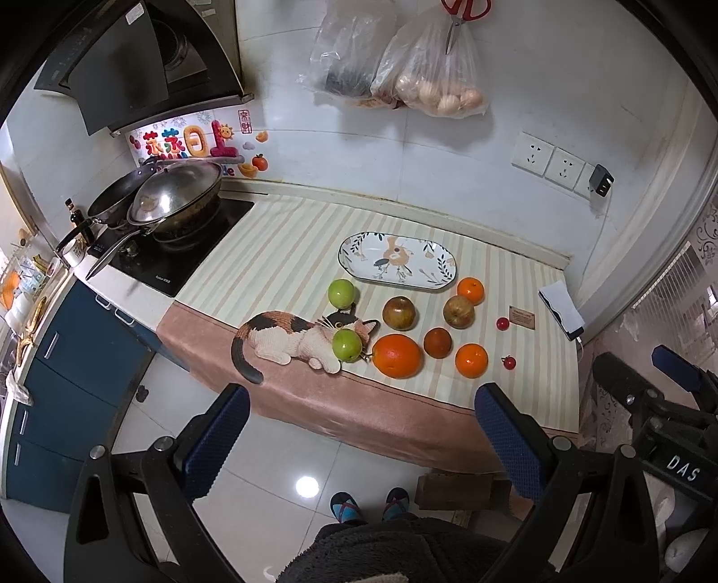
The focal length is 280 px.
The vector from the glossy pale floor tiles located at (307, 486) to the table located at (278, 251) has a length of 97.3 centimeters.
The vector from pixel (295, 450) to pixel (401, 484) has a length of 49.1 centimeters.
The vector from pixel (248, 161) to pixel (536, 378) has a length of 100.9 centimeters.
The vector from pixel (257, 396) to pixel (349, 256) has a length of 38.1 centimeters.
